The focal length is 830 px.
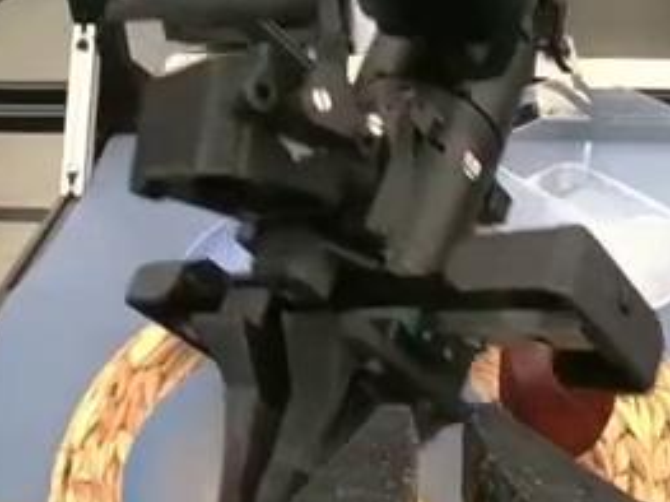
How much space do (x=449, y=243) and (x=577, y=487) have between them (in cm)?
16.5

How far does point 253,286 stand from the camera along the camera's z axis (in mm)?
255

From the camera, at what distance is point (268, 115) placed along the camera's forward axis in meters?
0.202

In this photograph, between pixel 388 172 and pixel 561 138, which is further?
pixel 561 138

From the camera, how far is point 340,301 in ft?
0.787

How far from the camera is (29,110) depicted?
800mm

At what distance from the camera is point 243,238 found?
25.6cm

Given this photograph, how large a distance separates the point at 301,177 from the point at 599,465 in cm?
30.0

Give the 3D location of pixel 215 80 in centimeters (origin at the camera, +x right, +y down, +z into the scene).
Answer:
(-2.9, -4.2, 20.7)

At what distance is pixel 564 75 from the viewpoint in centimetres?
75.2

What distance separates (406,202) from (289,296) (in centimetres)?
4.4

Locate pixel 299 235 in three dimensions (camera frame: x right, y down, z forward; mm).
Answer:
(-10, -4, 238)

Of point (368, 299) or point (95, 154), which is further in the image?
point (95, 154)

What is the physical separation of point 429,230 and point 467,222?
18mm

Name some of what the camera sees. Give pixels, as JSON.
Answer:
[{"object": "small dark-red fruit", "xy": [554, 406]}]

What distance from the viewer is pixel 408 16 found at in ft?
0.782

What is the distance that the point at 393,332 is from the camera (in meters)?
0.220

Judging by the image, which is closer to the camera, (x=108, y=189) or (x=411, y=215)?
(x=411, y=215)
